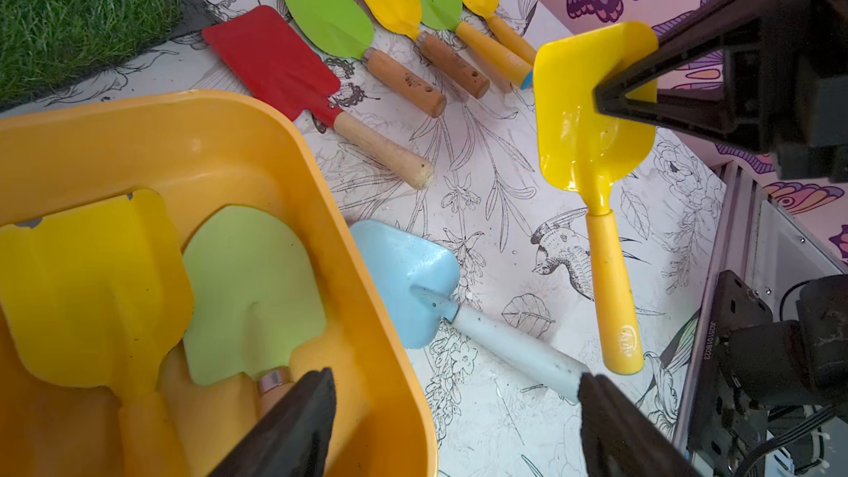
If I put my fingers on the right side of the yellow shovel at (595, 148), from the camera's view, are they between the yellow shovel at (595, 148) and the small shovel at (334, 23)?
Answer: no
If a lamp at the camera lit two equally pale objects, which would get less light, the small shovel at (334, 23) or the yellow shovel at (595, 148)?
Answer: the small shovel
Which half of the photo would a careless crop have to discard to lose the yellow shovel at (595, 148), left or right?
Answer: right
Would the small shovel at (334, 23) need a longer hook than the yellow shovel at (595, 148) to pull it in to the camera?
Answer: yes
